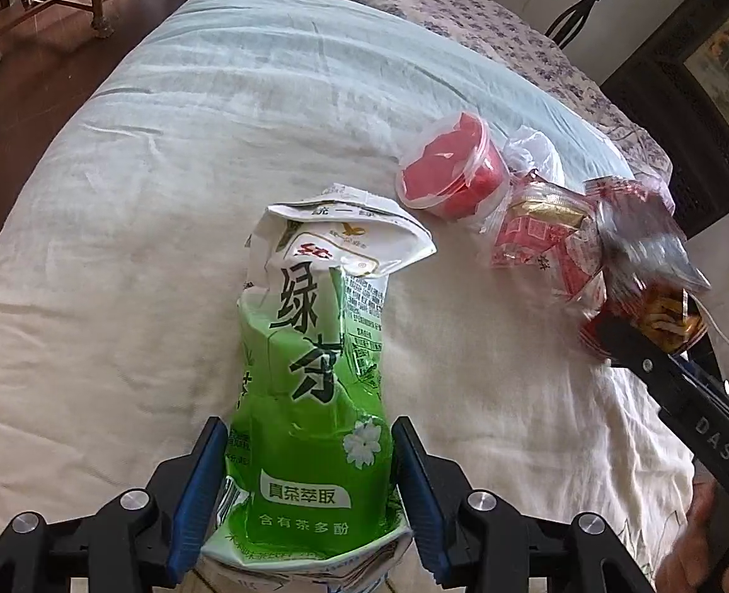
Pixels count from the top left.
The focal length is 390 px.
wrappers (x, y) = 536,240
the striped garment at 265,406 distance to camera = Not in view.
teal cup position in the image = Not found.
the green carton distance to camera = 3.5 in.
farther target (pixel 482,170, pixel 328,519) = Pixel 482,170.
